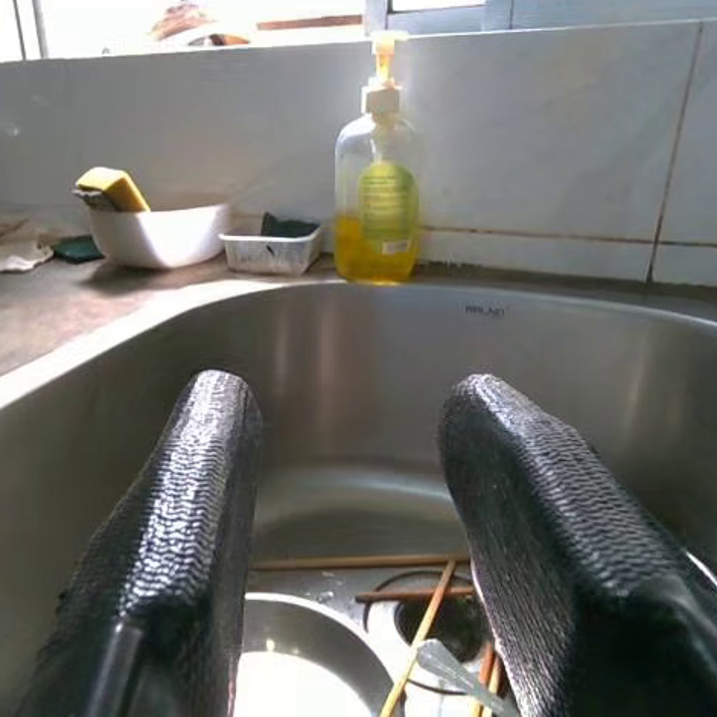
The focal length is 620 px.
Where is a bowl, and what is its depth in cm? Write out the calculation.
Pixel: (163, 238)
Edge pixels: (94, 241), (226, 229)
Size in the image = √((226 - 94)² + (241 - 229)²) = 133 px
Physical size ≈ 12.1 cm
Depth = focal length × physical size / size in the image = 620 × 12.1 / 133 = 56.4 cm
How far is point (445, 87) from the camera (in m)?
0.511
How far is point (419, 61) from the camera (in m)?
0.511
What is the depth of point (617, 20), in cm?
49.1
